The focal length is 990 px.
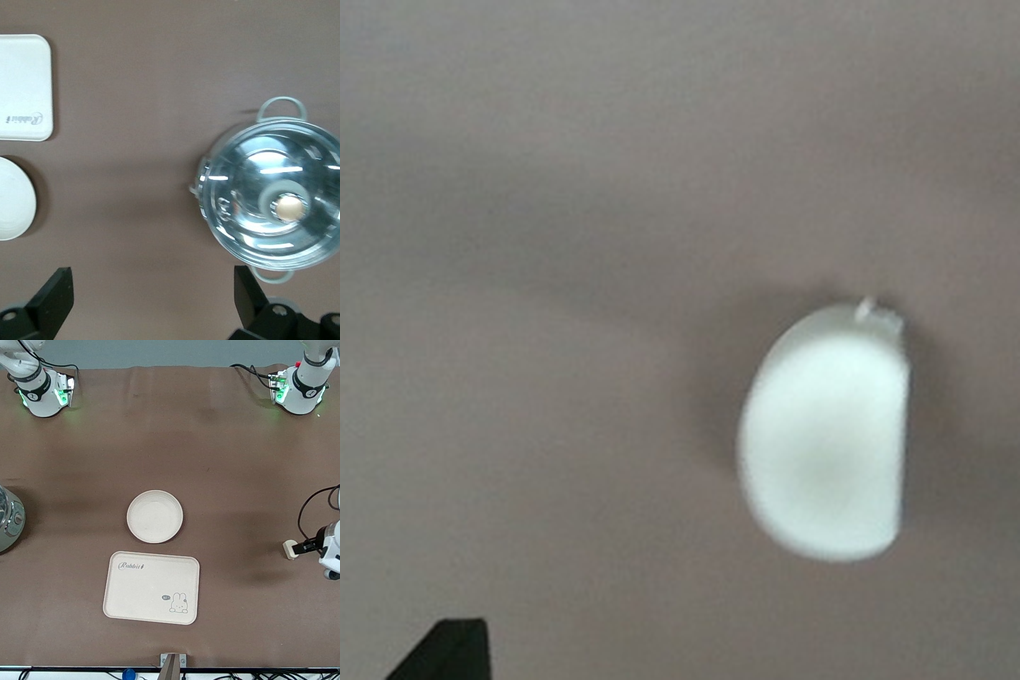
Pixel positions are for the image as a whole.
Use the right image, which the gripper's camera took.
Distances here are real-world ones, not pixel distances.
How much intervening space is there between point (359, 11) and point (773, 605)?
0.199 meters

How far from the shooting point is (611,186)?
0.871ft

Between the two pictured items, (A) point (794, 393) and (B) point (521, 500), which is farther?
(B) point (521, 500)

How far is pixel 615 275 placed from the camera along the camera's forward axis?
10.76 inches

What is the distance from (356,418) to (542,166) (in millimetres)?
95

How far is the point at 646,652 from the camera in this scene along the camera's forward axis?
1.016 feet

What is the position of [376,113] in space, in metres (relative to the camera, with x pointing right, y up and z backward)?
(-0.078, 0.060, -0.272)

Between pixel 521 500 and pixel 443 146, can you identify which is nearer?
pixel 443 146

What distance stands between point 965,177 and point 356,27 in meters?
0.161

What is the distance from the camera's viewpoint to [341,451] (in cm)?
30.7

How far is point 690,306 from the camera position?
27.2 centimetres

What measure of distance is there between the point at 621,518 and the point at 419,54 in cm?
13.9

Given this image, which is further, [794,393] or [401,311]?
[401,311]

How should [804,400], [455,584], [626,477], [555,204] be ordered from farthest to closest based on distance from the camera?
[455,584] → [626,477] → [555,204] → [804,400]

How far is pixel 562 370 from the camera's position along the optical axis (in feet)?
0.936

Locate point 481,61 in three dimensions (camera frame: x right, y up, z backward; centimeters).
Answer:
(-5.0, 7.1, -26.2)

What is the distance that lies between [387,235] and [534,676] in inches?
5.59

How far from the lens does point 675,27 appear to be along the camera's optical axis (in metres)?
0.249

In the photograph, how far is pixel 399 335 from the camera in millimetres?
291

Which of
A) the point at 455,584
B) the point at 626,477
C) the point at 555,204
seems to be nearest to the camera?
the point at 555,204

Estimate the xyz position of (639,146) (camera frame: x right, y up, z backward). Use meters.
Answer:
(-0.010, 0.050, -0.261)

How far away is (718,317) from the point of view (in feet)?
0.890

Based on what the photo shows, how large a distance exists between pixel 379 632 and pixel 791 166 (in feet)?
0.638
